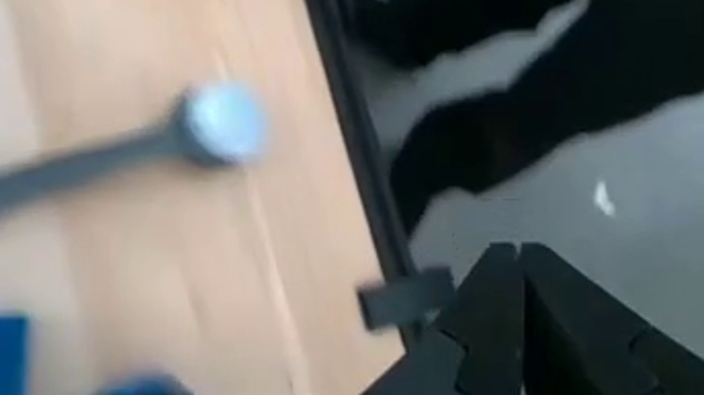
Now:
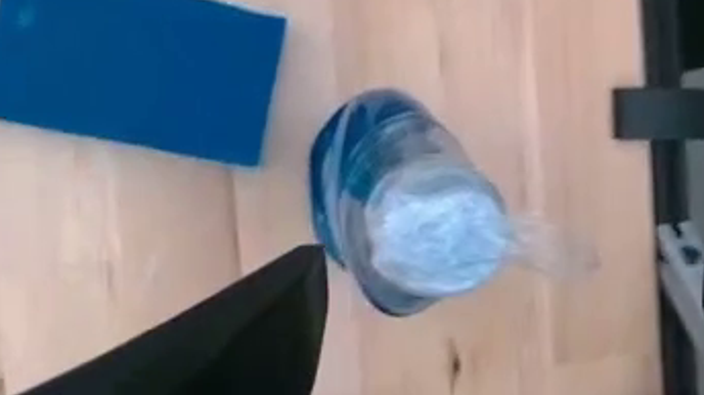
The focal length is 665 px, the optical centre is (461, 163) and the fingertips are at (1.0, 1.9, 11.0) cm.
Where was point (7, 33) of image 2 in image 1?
out of view
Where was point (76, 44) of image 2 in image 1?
out of view
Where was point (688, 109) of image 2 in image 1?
[425, 292]
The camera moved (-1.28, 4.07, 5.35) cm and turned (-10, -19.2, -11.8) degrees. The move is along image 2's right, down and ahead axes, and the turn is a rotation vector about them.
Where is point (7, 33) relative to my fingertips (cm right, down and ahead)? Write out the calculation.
Same point in image 1: out of view, so can't triangulate
Estimated depth ~ 24.5 cm
Right of the camera ~ -17.0 cm
Down from the camera ~ -4.9 cm
Offset = (right, down, depth) - fingertips = (-17.0, -4.9, 24.5) - (1.0, 1.9, 11.0) = (-18.0, -6.8, 13.5) cm
If I closed now, would that point be between the fingertips? no
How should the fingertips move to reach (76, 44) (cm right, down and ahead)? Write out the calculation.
Same point in image 1: out of view, so can't triangulate
Estimated depth ~ 25.2 cm
Right of the camera = (x - centre x) * depth / focal length = (76 - 461) * 25.2 / 665 = -14.6 cm
Down from the camera = (y - centre y) * depth / focal length = (44 - 163) * 25.2 / 665 = -4.5 cm
Offset = (right, down, depth) - fingertips = (-14.6, -4.5, 25.2) - (1.0, 1.9, 11.0) = (-15.6, -6.4, 14.2) cm
If I closed now, would that point be between the fingertips? no
